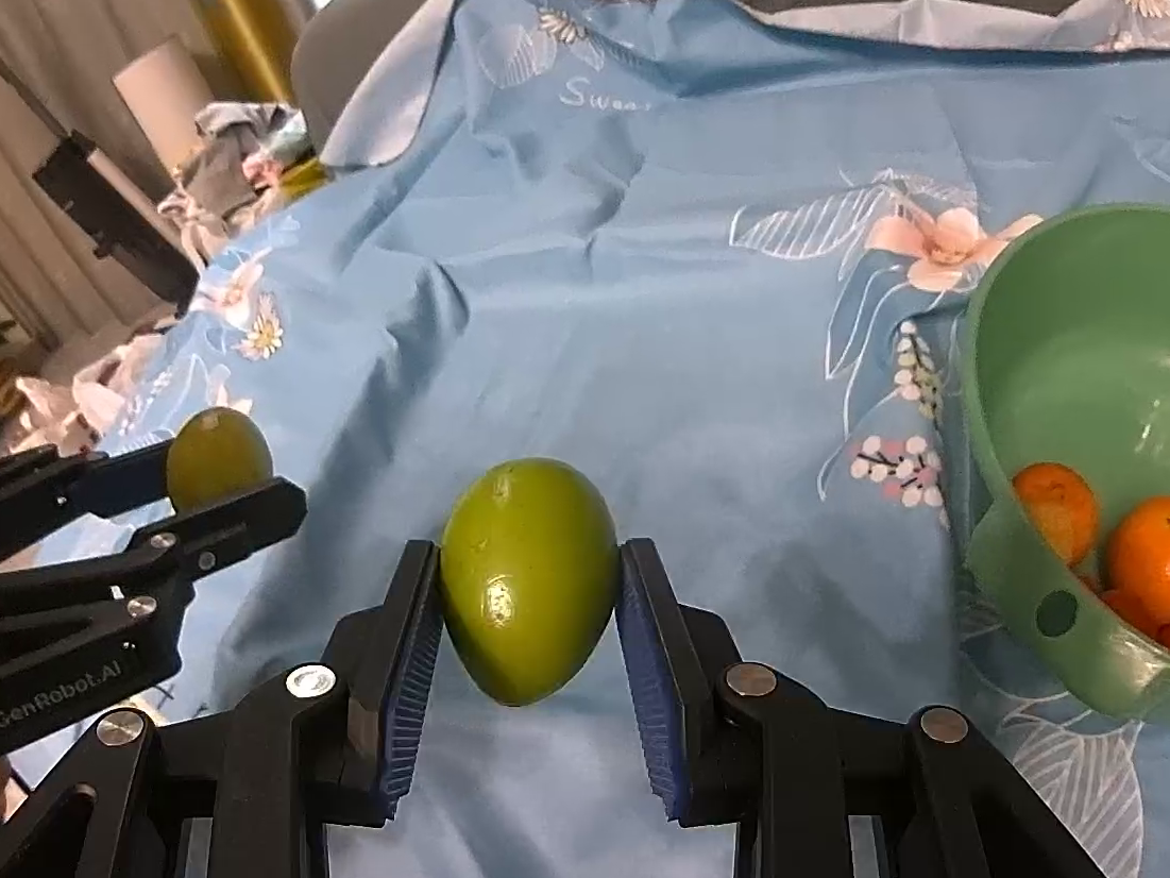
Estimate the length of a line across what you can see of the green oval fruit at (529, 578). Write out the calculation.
Actual size ~ 4.4 cm
Edge pixels: (529, 459), (529, 703)
Size in the image = 703 - 459 = 244 px
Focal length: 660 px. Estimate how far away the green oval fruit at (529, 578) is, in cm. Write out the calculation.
Depth = focal length * actual size / size in the image = 660 * 4.4 / 244 = 11.9 cm
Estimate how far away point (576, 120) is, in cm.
58.1
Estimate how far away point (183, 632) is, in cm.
30.6
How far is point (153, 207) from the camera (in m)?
1.28
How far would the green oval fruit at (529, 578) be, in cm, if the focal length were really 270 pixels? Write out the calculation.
Depth = focal length * actual size / size in the image = 270 * 4.4 / 244 = 4.9 cm
